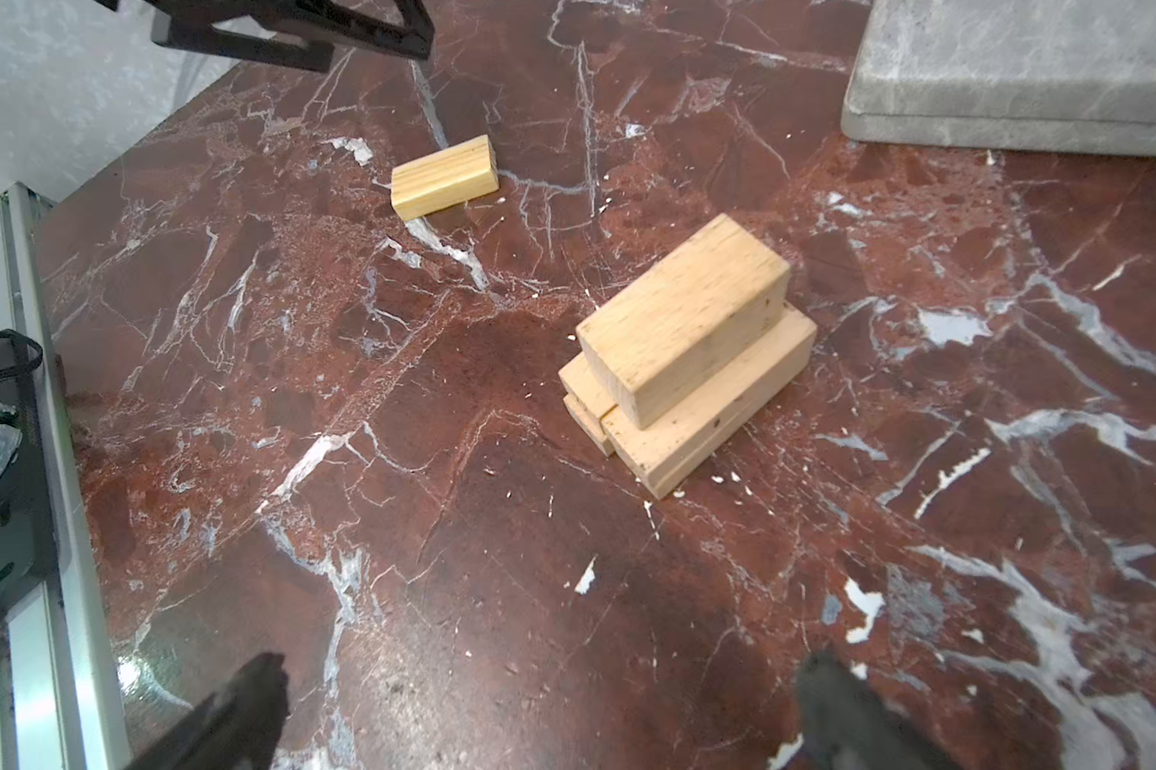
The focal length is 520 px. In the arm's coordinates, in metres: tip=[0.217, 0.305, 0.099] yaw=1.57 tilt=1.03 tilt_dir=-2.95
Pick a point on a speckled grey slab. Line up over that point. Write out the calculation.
Speckled grey slab: pixel (1116, 54)
Spot straight below the gripper: (610, 691)
Gap right in the image ≈ 0.197 m
Gap up in the image ≈ 0.178 m
Image right, in the arm's axes = (cos(yaw), sin(yaw)) = (cos(1.57), sin(1.57)) = (0.001, 1.000)
Image up, in the arm's axes = (-sin(yaw), cos(yaw)) = (-1.000, 0.001)
Move = gap right · image right + gap up · image up = 0.197 · (0.001, 1.000) + 0.178 · (-1.000, 0.001) = (-0.178, 0.197) m
Goal = tip + move = (0.217, 0.305) + (-0.178, 0.197) = (0.039, 0.502) m
Distance to move = √((-0.178)² + 0.197²) = 0.266 m
Lined up already (within 0.02 m)? 0.266 ≥ 0.02, so no
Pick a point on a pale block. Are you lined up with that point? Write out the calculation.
Pale block: pixel (451, 175)
Spot straight below the gripper: (610, 691)
Gap right in the image ≈ -0.067 m
Gap up in the image ≈ 0.234 m
Image right, in the arm's axes = (cos(yaw), sin(yaw)) = (cos(1.57), sin(1.57)) = (0.001, 1.000)
Image up, in the arm's axes = (-sin(yaw), cos(yaw)) = (-1.000, 0.001)
Move = gap right · image right + gap up · image up = -0.067 · (0.001, 1.000) + 0.234 · (-1.000, 0.001) = (-0.234, -0.067) m
Goal = tip + move = (0.217, 0.305) + (-0.234, -0.067) = (-0.017, 0.238) m
Distance to move = √((-0.234)² + (-0.067)²) = 0.243 m
Lined up (within 0.02 m)? 0.243 ≥ 0.02, so no
